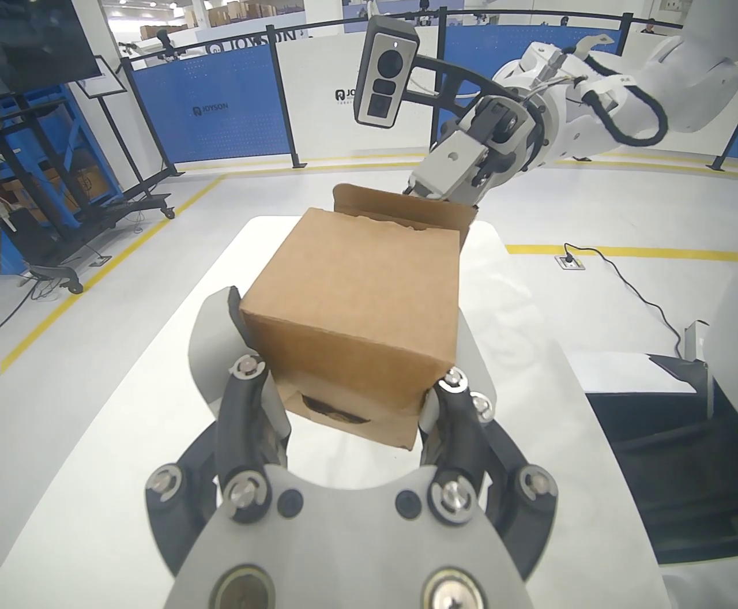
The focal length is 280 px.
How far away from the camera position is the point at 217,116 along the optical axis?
108.22 inches

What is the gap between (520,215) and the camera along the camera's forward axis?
6.147 feet

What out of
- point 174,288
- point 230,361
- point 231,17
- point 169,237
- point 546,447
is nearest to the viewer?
point 230,361

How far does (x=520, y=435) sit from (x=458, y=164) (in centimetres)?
28.9

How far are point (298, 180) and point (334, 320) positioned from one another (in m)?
2.93

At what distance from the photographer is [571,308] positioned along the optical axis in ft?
4.04

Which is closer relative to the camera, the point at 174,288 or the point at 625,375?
the point at 625,375

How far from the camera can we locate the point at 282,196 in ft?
7.99

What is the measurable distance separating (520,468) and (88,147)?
350.4 centimetres

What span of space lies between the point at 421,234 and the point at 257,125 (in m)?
3.40

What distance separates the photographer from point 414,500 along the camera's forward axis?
0.06 meters

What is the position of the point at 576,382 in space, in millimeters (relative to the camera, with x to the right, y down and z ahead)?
(282, 91, 336)

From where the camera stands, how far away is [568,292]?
1305 millimetres

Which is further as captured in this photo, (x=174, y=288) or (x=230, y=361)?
(x=174, y=288)

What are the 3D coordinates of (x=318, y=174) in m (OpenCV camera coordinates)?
(-0.347, -1.369, 2.770)

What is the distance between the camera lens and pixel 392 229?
0.411ft

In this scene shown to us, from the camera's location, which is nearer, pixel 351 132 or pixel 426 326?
pixel 426 326

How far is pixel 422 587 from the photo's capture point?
0.153 ft

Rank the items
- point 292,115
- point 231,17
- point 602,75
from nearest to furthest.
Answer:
point 602,75 < point 292,115 < point 231,17

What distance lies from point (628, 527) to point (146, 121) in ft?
13.90

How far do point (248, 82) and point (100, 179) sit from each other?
1632 millimetres

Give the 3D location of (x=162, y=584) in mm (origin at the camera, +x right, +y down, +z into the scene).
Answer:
(-161, 232, 209)

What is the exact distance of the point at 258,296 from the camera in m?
0.10
